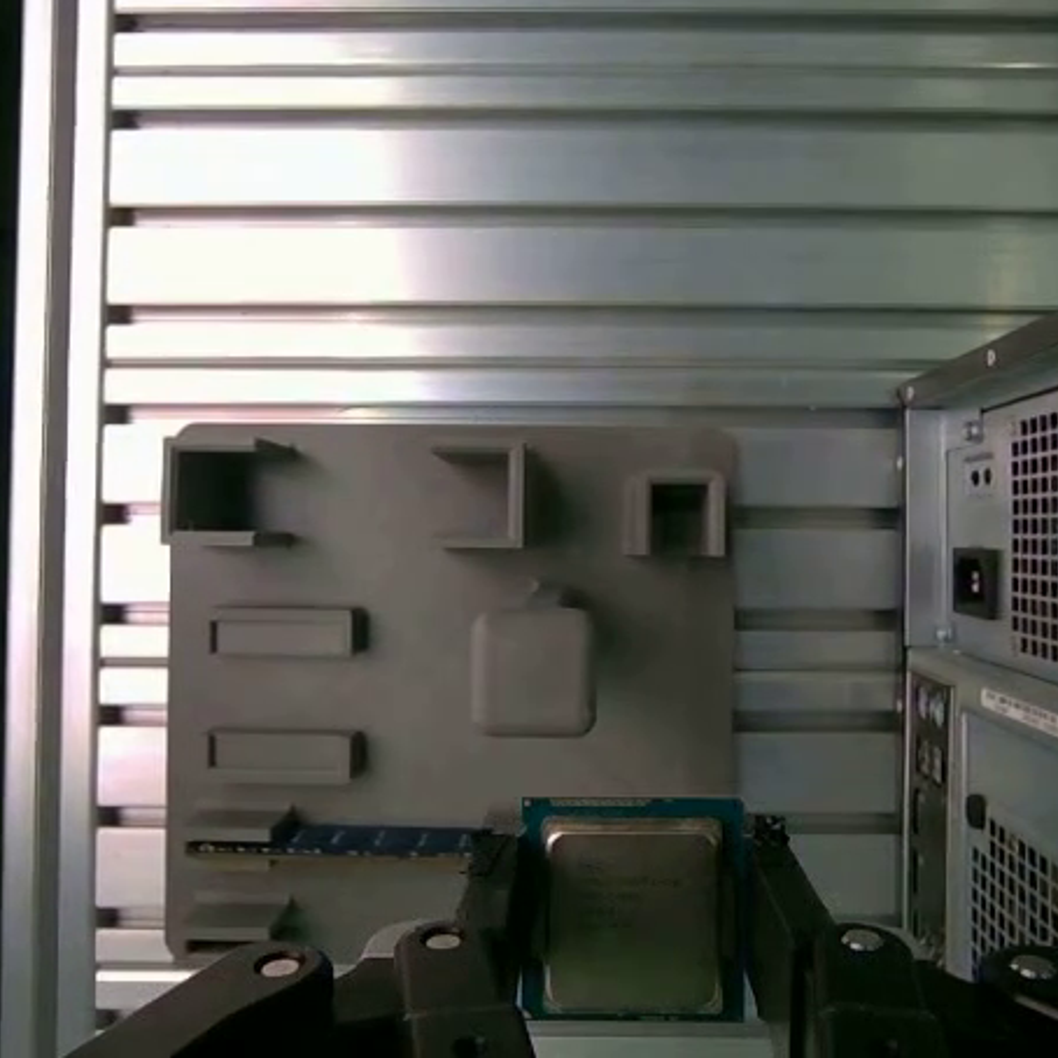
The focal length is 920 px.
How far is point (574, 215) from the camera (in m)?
0.37
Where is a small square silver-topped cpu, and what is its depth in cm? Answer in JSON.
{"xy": [635, 907], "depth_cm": 14.9}
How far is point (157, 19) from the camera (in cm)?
37.3
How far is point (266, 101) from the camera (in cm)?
37.1
